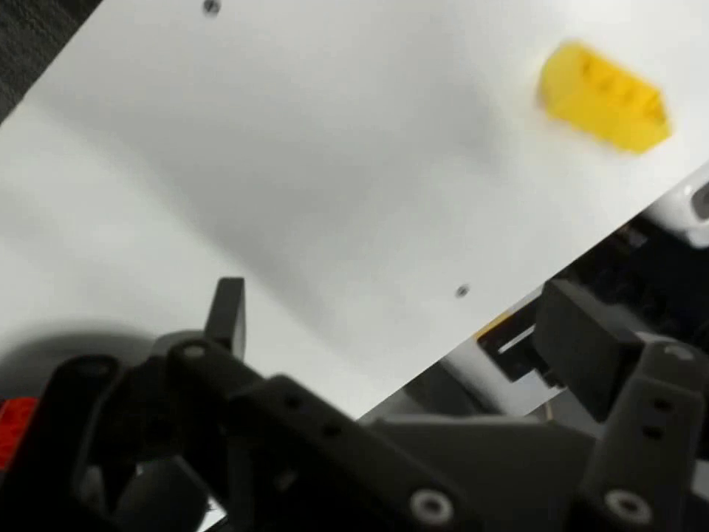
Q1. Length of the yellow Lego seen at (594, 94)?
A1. 2.8 inches

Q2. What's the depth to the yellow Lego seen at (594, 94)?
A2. 10.5 inches

